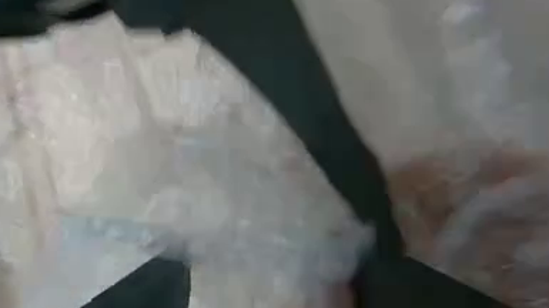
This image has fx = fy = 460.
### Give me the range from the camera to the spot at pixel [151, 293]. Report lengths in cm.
It's roughly 7.3 centimetres from the lens.

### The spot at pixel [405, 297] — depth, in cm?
Estimated at 8.3 centimetres.

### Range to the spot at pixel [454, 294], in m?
Somewhere near 0.078 metres.

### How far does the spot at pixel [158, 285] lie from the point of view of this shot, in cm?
The spot at pixel [158, 285] sits about 7.7 centimetres away.

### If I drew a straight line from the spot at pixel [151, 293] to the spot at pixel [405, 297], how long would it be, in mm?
That's roughly 45 millimetres.

